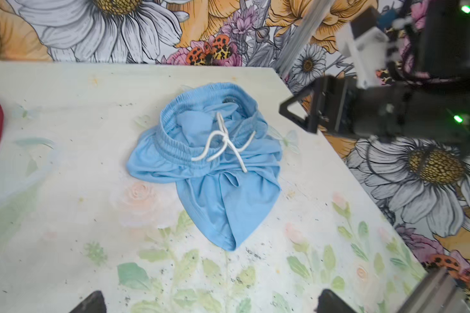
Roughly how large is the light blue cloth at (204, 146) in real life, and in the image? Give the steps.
Physical size ≈ 28.0 cm
Opposite edges: (161, 111), (273, 204)
Size in pixels = √((273 - 161)² + (204 - 111)²) = 146 px
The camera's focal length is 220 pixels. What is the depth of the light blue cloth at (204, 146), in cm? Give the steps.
Distance from the camera = focal length × physical size / size in pixels = 220 × 28.0 / 146 = 42.2 cm
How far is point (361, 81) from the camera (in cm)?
27.5
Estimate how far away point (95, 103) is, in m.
0.433
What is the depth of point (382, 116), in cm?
24.4
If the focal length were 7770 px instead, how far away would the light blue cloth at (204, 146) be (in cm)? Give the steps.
Distance from the camera = focal length × physical size / size in pixels = 7770 × 28.0 / 146 = 1490.1 cm
